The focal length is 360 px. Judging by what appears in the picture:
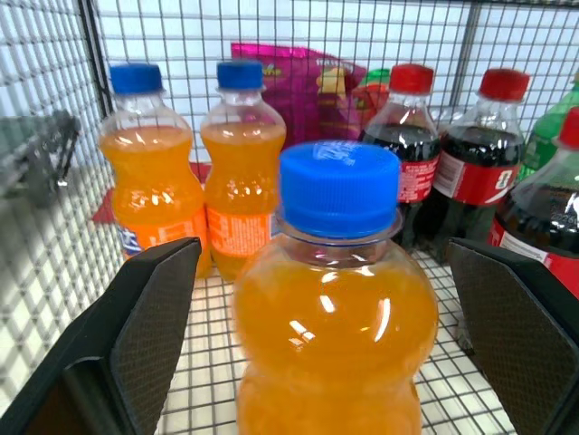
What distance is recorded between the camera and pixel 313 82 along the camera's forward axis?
14.28 inches

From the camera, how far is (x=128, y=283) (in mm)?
69

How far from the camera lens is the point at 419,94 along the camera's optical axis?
0.819ft

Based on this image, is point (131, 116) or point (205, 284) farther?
point (205, 284)

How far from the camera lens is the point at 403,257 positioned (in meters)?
0.10

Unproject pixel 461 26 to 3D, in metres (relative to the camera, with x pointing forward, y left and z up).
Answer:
(0.621, -0.303, 0.338)

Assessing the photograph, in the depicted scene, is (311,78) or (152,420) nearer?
(152,420)

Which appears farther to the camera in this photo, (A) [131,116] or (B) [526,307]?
(A) [131,116]

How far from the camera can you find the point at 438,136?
26.2 cm

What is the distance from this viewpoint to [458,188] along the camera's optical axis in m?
0.28

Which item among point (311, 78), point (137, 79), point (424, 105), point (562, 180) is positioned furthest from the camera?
point (311, 78)

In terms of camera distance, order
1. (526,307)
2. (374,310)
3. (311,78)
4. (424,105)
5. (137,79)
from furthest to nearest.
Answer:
1. (311,78)
2. (424,105)
3. (137,79)
4. (374,310)
5. (526,307)

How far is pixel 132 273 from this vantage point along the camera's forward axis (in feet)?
0.23

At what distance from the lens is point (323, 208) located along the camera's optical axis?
78 mm

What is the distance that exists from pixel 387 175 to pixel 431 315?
4.6 centimetres

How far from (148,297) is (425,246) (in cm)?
29.0

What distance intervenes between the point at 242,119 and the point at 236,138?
1.4 cm

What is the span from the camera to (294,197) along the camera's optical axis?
0.268 feet

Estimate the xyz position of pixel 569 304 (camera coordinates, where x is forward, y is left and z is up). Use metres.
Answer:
(0.064, -0.051, -0.016)

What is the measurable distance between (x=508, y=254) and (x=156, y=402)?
83 millimetres

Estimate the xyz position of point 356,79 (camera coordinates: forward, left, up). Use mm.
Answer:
(376, -71, 147)

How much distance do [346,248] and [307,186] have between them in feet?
0.06

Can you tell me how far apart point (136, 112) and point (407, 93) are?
0.601 ft
